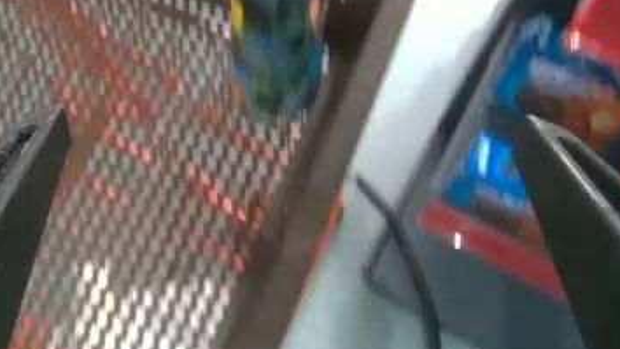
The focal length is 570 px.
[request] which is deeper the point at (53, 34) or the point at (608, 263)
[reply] the point at (53, 34)
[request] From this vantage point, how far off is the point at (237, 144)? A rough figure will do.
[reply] 374 millimetres
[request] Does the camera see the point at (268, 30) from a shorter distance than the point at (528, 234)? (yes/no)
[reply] yes
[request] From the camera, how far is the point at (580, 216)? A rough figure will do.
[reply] 107 millimetres
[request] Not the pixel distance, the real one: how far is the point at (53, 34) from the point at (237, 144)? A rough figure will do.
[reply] 159 millimetres
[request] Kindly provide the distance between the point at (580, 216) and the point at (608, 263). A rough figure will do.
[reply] 11 millimetres
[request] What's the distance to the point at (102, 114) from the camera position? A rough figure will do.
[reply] 378 millimetres
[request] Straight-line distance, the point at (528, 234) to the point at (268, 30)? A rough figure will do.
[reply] 421 millimetres
